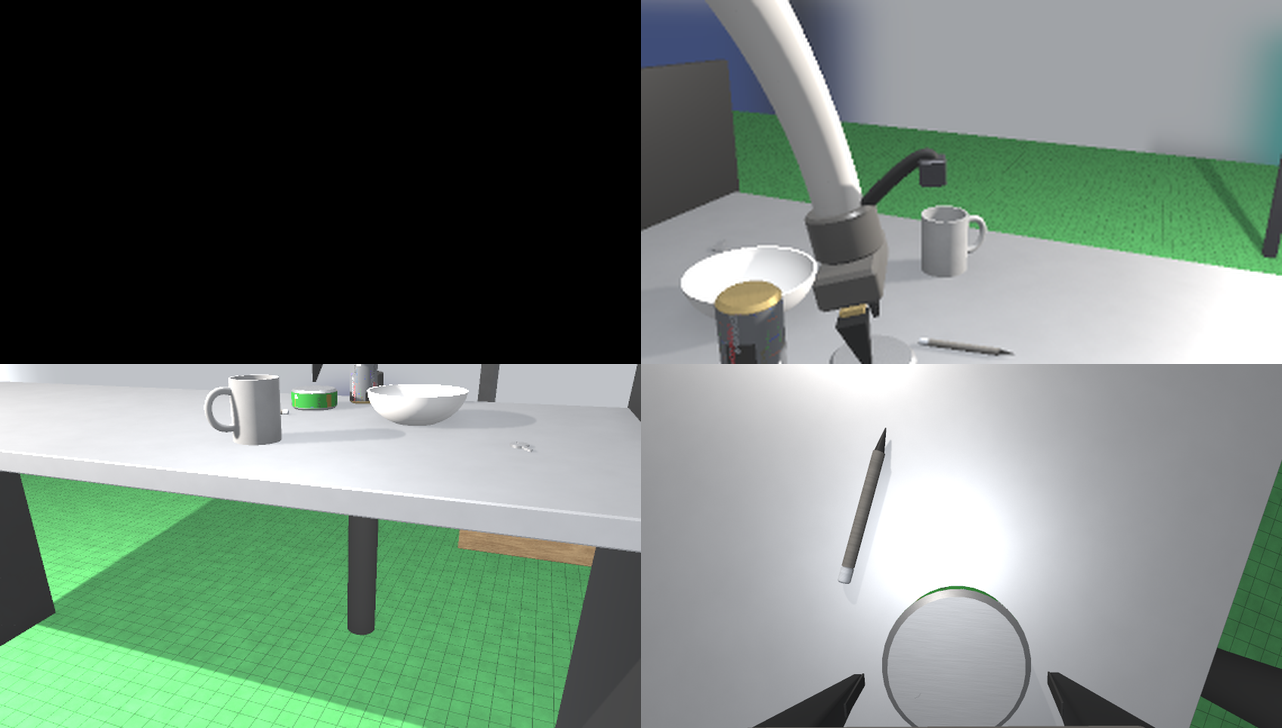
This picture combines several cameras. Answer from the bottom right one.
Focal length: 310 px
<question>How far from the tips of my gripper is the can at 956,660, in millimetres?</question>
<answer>19 millimetres</answer>
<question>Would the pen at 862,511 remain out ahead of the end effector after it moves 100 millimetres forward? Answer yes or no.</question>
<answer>No</answer>
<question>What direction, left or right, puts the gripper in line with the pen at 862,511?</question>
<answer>Left</answer>
